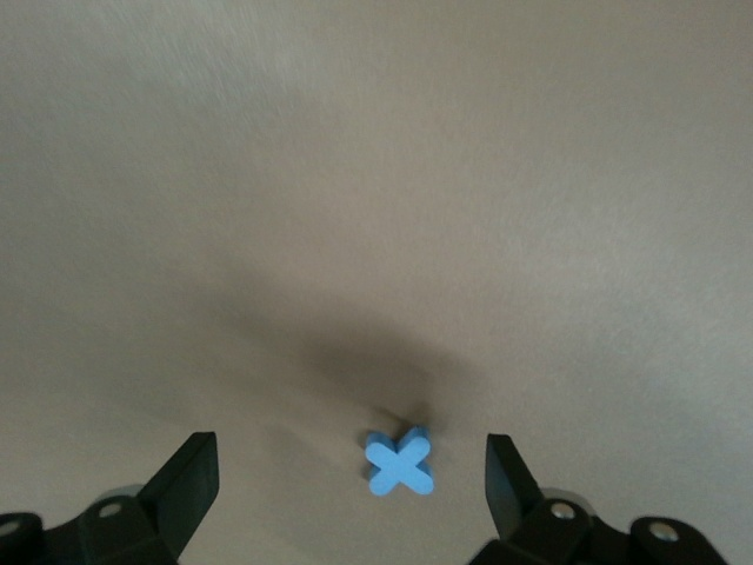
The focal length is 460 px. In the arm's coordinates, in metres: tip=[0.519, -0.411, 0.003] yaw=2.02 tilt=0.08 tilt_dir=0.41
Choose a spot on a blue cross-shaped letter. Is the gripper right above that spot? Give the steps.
Blue cross-shaped letter: at (399, 463)
Where the gripper would land: (353, 444)
Offset right in the picture ≈ 0.017 m
Offset up in the picture ≈ -0.004 m
Picture right, in the arm's axes = (cos(yaw), sin(yaw)) = (cos(2.02), sin(2.02)) = (-0.434, 0.901)
Picture up, in the arm's axes = (-sin(yaw), cos(yaw)) = (-0.901, -0.434)
Move = offset right × picture right + offset up × picture up = 0.017 × (-0.434, 0.901) + (-0.004) × (-0.901, -0.434) = (-0.004, 0.017) m
Target = tip + move = (0.519, -0.411) + (-0.004, 0.017) = (0.515, -0.394) m
Distance to move = √((-0.004)² + 0.017²) = 0.017 m
Lined up (within 0.02 m)? 0.017 < 0.02, so yes
